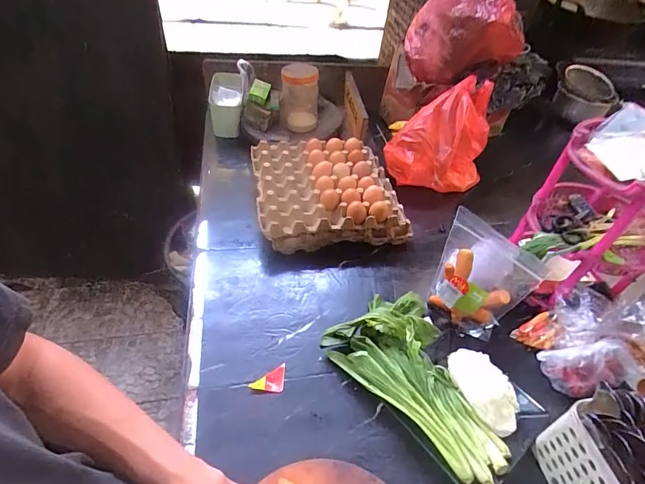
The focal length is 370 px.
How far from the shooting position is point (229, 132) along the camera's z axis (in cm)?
104.5

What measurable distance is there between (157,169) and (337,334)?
137.4 cm

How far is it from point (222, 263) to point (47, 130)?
53.99 inches

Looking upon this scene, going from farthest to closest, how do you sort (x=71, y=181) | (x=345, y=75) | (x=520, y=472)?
(x=71, y=181)
(x=345, y=75)
(x=520, y=472)

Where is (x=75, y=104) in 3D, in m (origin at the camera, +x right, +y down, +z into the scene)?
(-1.065, -0.592, 1.608)

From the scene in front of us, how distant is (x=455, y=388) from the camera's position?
1.910 ft

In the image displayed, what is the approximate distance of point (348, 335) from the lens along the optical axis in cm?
65.8

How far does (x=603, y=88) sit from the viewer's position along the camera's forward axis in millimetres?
1210

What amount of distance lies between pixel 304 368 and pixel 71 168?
152.9 centimetres

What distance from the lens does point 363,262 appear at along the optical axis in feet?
2.584

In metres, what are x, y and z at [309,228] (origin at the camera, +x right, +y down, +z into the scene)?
(-0.026, -0.027, 0.750)

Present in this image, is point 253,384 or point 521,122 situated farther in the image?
point 521,122

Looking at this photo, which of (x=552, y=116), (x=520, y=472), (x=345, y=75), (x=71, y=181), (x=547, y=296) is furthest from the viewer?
(x=71, y=181)

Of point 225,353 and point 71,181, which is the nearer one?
point 225,353

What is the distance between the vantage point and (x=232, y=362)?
2.014 feet

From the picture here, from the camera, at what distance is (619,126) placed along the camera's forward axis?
64.1 cm

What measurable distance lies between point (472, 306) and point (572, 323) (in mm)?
162

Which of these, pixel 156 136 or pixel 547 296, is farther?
pixel 156 136

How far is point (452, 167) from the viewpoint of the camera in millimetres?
901

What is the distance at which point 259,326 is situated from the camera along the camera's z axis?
664mm

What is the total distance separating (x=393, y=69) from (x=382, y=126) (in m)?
0.155

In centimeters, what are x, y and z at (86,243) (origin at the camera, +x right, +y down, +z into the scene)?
(-106.8, 0.7, 168.2)

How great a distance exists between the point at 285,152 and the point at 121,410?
645mm
